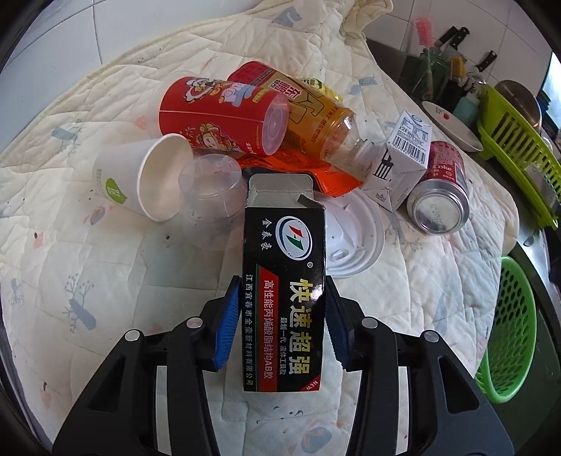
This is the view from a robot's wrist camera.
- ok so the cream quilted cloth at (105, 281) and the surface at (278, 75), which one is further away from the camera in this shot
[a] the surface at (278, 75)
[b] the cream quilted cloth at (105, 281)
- a
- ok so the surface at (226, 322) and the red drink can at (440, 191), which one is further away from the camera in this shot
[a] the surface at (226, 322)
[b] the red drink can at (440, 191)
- b
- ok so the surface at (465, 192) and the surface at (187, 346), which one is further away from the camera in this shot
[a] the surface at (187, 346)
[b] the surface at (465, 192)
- b
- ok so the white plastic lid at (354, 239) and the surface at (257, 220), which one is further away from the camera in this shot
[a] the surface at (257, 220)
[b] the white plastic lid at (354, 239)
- b
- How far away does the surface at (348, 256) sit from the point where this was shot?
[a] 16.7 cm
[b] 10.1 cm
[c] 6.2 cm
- a
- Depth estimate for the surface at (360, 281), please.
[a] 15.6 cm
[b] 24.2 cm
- a
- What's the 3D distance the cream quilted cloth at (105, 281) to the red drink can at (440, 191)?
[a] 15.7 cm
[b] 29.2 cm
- b
